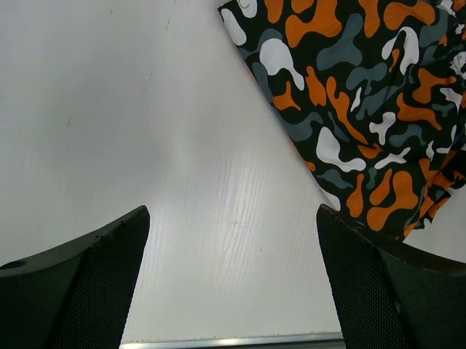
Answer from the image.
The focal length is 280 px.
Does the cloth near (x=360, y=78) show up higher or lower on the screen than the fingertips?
In the photo, the cloth near (x=360, y=78) appears higher than the fingertips.

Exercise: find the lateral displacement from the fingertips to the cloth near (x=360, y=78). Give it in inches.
5.2 inches right or so.

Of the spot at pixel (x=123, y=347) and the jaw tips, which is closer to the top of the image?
The jaw tips are closer to the top edge than the spot at pixel (x=123, y=347).

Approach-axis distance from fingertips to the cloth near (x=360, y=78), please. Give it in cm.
Around 17.7 centimetres to go.

